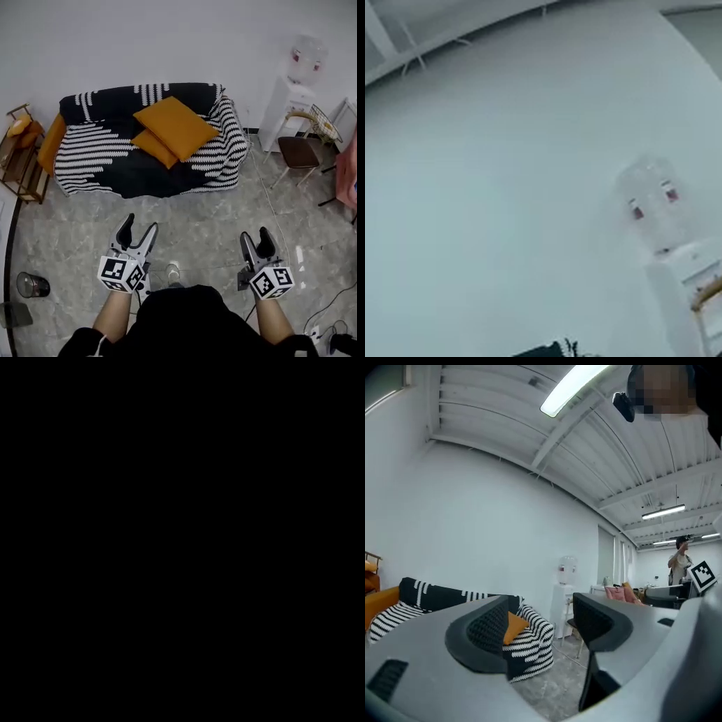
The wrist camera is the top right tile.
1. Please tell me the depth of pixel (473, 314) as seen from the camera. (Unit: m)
1.245
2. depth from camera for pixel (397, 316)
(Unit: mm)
1173
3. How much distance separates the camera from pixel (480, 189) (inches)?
59.7
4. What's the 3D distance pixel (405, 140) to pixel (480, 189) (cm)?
61.7
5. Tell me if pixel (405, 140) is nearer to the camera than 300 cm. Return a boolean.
true
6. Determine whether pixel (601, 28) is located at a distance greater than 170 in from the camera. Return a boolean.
false
